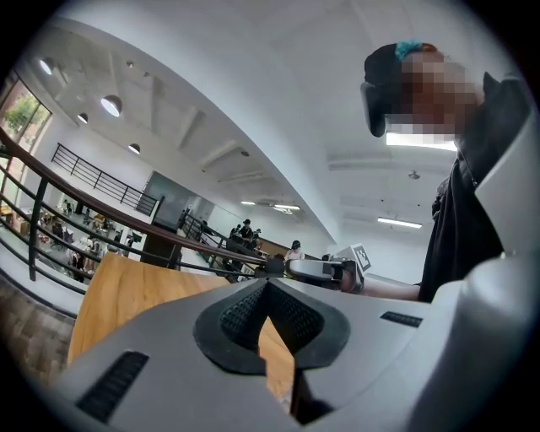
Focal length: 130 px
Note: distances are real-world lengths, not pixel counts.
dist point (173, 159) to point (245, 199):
4.06 m
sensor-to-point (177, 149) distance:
4.72 m
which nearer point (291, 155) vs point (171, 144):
Point (291, 155)
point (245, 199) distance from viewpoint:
6.82 m
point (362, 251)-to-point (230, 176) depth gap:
5.26 m
